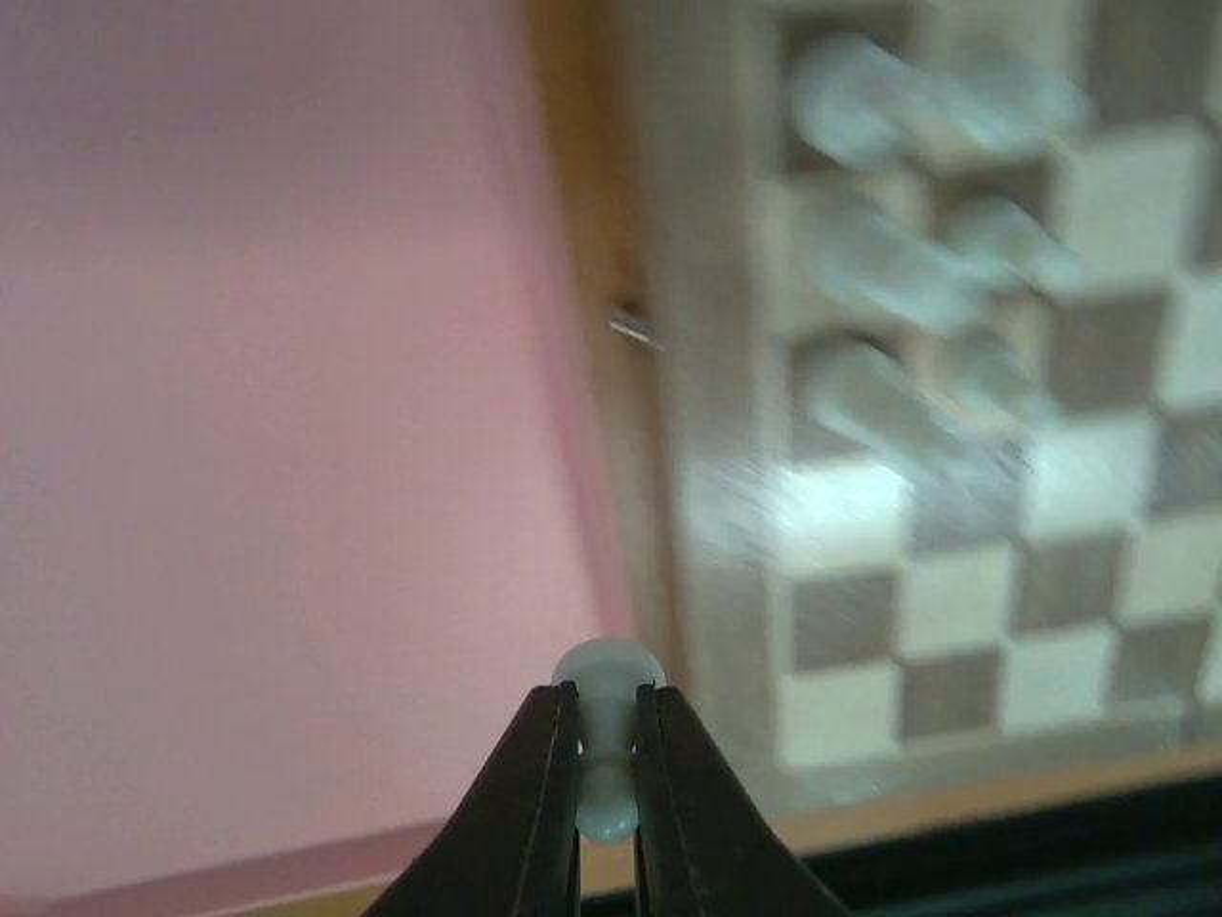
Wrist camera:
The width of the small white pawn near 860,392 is 1.8 centimetres.
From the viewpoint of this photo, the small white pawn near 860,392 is 16.5 centimetres away.
